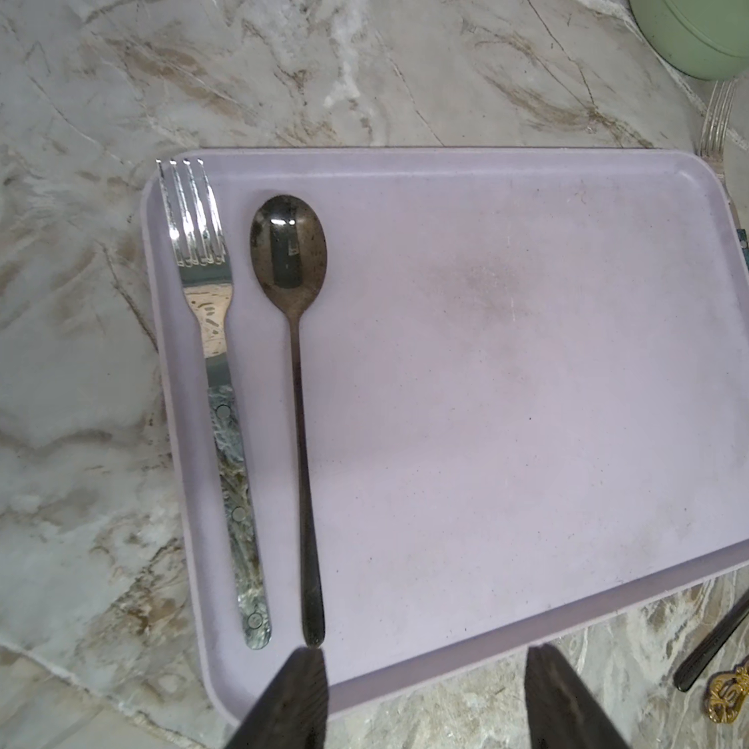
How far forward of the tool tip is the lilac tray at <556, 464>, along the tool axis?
About 158 millimeters.
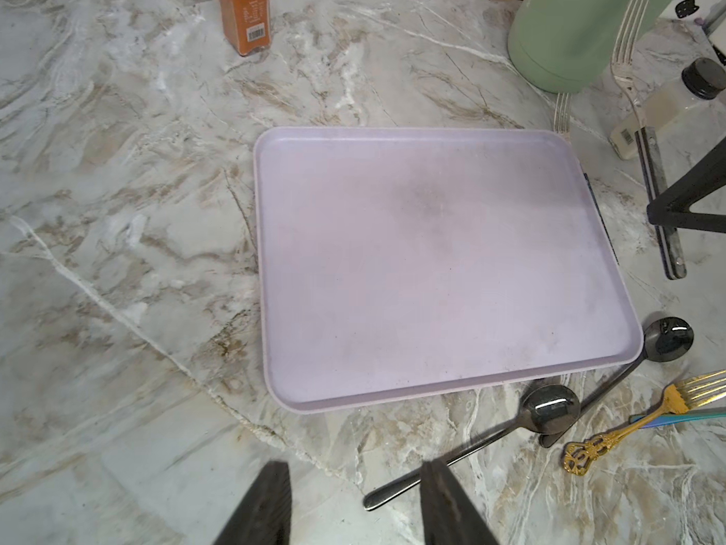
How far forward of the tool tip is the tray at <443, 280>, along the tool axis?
About 239 millimeters.
